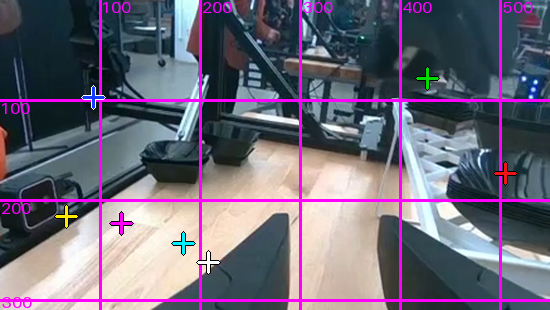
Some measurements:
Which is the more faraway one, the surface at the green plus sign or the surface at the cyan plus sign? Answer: The surface at the cyan plus sign is the more distant one.
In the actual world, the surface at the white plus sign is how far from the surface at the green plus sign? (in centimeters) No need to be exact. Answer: About 27 centimeters.
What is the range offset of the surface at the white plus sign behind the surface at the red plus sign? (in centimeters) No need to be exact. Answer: Approximately 19 centimeters.
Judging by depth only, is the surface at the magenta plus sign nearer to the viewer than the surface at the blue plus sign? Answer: Yes
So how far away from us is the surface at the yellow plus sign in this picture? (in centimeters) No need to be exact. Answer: I'd estimate 46 centimeters.
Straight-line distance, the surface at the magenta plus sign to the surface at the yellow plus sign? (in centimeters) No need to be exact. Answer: I'd say 6 centimeters.
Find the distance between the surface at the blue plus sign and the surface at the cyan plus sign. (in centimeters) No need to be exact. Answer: Roughly 63 centimeters in a straight line.
